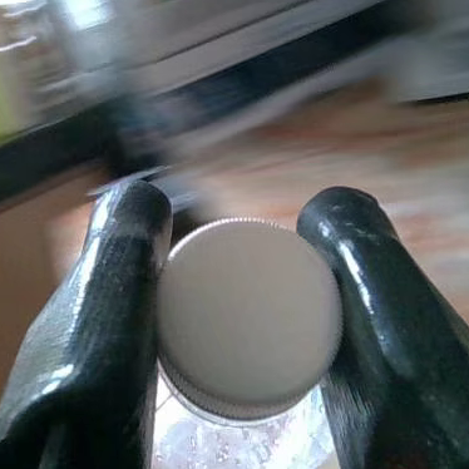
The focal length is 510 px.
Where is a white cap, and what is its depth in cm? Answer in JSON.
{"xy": [248, 296], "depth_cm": 7.6}
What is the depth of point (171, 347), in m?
0.074
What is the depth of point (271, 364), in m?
0.072
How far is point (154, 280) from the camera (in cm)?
7.7
